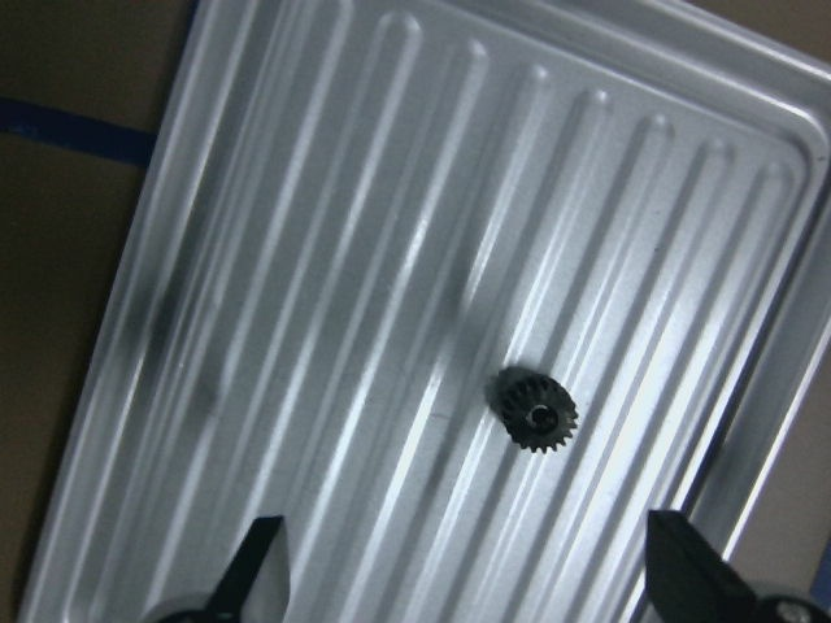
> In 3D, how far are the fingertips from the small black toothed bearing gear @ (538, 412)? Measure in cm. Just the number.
4.3
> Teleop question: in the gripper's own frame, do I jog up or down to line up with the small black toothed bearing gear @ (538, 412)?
up
